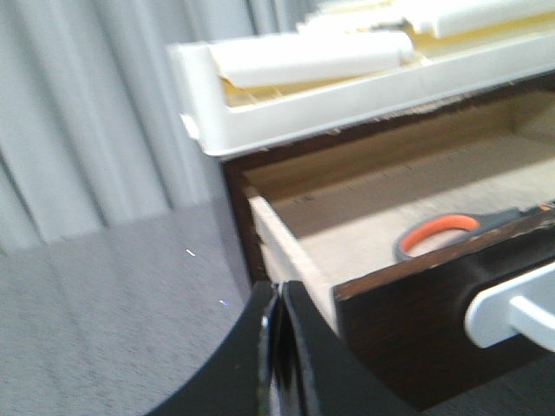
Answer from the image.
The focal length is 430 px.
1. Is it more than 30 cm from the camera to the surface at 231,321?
Yes
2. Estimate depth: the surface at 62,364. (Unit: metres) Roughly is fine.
0.46 m
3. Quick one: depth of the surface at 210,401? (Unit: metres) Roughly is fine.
0.06 m
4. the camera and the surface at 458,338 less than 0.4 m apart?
Yes
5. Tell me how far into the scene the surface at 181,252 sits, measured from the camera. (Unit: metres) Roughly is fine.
0.64 m
